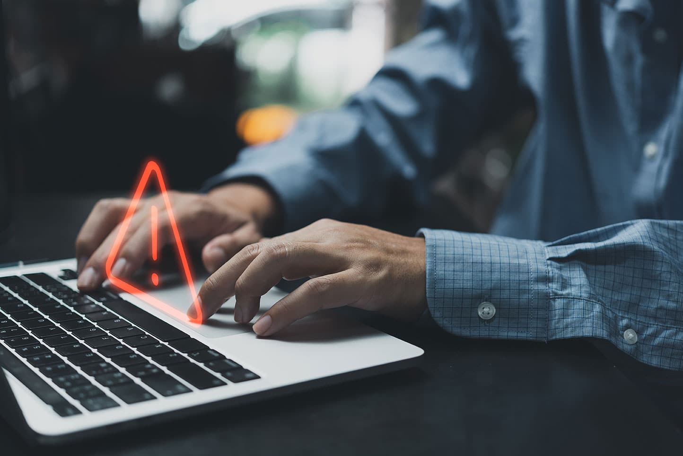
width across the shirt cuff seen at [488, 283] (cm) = 7
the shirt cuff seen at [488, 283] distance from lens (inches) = 26
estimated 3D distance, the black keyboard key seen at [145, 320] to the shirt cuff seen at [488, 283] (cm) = 22
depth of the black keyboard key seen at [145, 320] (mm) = 614
